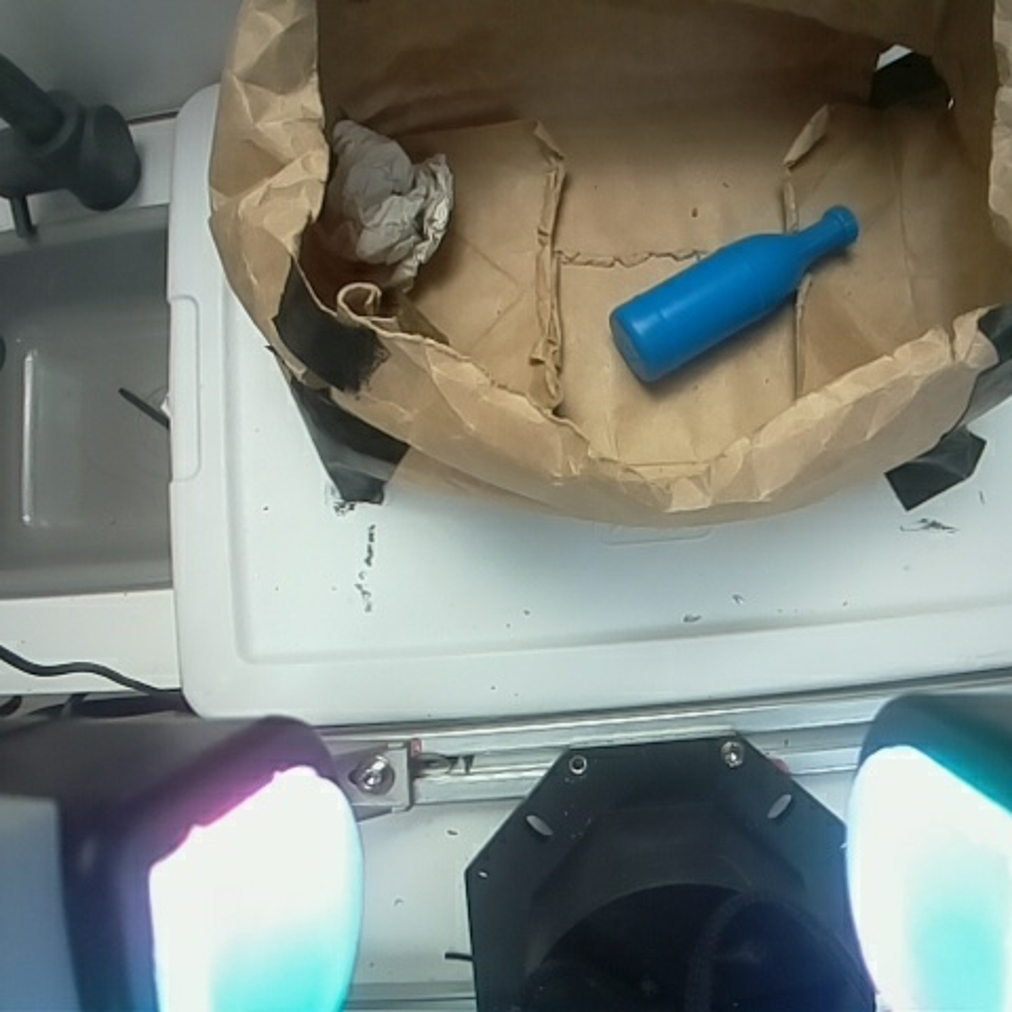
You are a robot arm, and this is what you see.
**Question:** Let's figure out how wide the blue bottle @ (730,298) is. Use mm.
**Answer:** Probably around 33 mm.

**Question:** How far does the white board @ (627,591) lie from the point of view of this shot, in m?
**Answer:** Estimated at 0.290 m.

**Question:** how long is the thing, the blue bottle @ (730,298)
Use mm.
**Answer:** Roughly 114 mm at its longest.

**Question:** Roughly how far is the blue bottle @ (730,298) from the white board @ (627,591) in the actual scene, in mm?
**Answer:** ~125 mm

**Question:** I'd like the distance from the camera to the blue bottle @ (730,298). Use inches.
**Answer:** 10.8 in from the camera.

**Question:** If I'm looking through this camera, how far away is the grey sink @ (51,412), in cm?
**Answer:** The depth is 31.1 cm.

